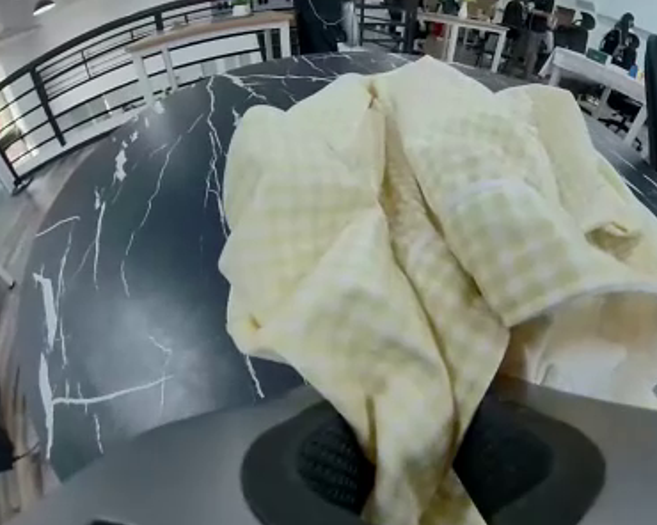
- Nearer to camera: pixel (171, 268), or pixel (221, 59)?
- Pixel (171, 268).
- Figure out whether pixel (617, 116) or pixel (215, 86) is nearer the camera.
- Pixel (215, 86).
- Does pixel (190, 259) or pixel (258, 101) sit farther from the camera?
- Pixel (258, 101).
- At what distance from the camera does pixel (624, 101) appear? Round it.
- 159 centimetres.
